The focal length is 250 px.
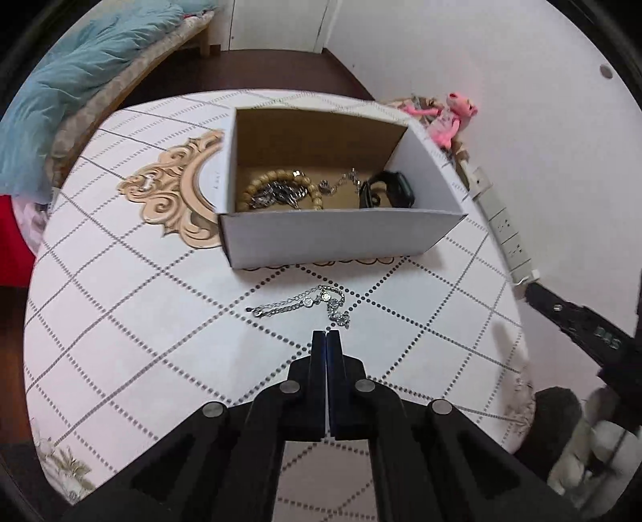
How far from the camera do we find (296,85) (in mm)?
1212

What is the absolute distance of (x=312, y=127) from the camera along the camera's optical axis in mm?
200

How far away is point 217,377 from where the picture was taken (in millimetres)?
146

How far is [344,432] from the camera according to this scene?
0.06 m

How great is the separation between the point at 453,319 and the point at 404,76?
1.23 m

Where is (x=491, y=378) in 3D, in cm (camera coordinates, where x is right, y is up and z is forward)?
(17.4, -10.9, 19.3)

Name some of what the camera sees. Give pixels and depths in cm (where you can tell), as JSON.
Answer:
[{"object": "wooden bead bracelet", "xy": [275, 176]}, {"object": "silver chain bracelet", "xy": [305, 303]}, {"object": "white cardboard box", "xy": [341, 241], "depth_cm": 17.2}, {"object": "black band", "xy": [391, 190]}, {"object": "white quilted table", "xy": [120, 321], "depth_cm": 14.0}]

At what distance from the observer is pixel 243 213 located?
0.402ft

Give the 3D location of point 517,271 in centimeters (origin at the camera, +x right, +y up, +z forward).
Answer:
(59.3, 0.3, 57.8)

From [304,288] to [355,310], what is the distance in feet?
0.14

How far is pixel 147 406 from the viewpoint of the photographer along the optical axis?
0.12 metres

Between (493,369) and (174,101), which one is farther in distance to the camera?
(174,101)

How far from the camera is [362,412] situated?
6.9 centimetres

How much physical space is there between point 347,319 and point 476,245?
0.20 m

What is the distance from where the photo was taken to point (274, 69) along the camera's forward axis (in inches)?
50.99

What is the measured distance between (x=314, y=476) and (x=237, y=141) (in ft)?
0.93

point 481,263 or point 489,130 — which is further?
point 489,130

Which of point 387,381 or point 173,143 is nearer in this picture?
point 387,381
